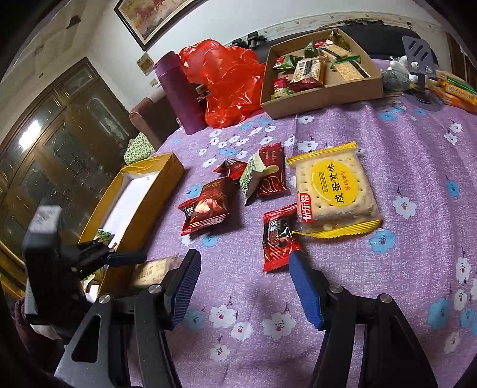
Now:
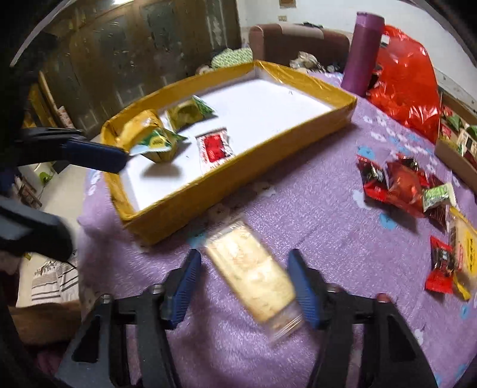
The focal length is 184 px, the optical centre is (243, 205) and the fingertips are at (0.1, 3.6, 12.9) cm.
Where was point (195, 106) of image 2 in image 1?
[100, 237]
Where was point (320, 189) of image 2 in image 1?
[162, 252]
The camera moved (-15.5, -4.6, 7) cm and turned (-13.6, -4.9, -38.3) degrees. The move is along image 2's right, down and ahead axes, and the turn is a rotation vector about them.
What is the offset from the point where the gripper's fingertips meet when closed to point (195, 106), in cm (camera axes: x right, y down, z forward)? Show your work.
Match in image 1: (100, 237)
Lens distortion: too large to triangulate
Depth by eye ≈ 21.9 cm
Right of the camera ≈ -6.5 cm
Down from the camera ≈ -13.6 cm
Offset = (right, down, depth) - fingertips = (-6.5, -13.6, 21.9) - (0.1, 3.6, 12.9) = (-6.6, -17.2, 9.0) cm
Would closing now pinch that exact spot? no
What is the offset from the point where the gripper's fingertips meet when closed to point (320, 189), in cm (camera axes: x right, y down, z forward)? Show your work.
Match in image 1: (162, 252)
Lens distortion: too large to triangulate
Depth by eye ≈ 15.8 cm
Right of the camera ≈ 7.1 cm
Down from the camera ≈ -1.4 cm
Offset = (right, down, depth) - fingertips = (7.1, -1.4, 15.8) - (0.1, 3.6, 12.9) = (7.0, -5.0, 2.9) cm
Would closing now pinch that exact spot? no
